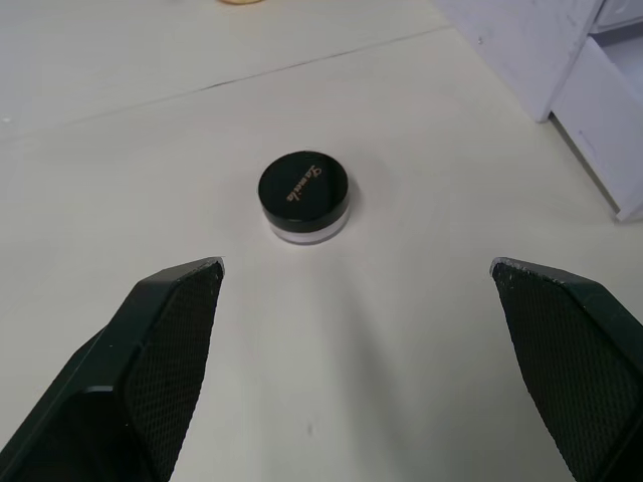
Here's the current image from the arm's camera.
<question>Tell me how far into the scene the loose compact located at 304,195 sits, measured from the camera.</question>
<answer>Looking through the camera, the loose compact located at 304,195 is about 23.7 cm away.</answer>
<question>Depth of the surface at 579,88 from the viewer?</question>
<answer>From the lens, the surface at 579,88 is about 24.2 cm away.</answer>
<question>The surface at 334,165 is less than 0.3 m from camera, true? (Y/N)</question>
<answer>Y</answer>
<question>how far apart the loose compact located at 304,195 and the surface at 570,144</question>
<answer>The segment joining the loose compact located at 304,195 and the surface at 570,144 has a length of 18.5 cm.</answer>
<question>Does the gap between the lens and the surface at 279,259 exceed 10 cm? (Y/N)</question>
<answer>Y</answer>
